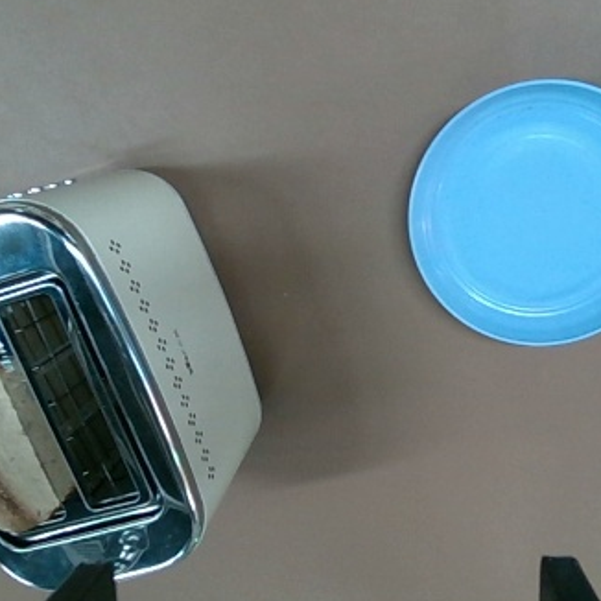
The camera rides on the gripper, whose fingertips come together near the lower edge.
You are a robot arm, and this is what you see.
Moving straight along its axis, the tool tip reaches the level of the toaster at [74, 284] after 24 cm.
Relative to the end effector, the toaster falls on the left.
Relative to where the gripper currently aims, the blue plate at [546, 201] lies 14 cm right and 11 cm up.
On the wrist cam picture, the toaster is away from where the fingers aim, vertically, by 5 cm up.
